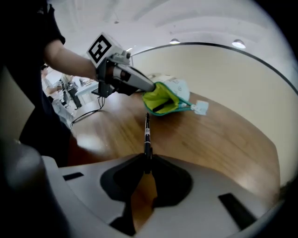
Hey, which is nearer the camera, the point at (x=187, y=120) or the point at (x=104, y=112)?
point at (x=187, y=120)

Compare the depth of the point at (x=113, y=96) and the point at (x=100, y=143). Which is farther?
point at (x=113, y=96)

The point at (x=129, y=137) vs the point at (x=138, y=123): is the first one nearer the camera?
yes

distance from the point at (x=187, y=120) to the point at (x=100, y=143)? Give it in inches. No need to be exact. Leave out the unit.
10

Taking 10 inches as the threshold, is the point at (x=191, y=127) beyond it from the camera?
no

need distance the point at (x=138, y=123) to the point at (x=191, y=127)
Give it in inches. No need to be exact. Leave out the unit.
6

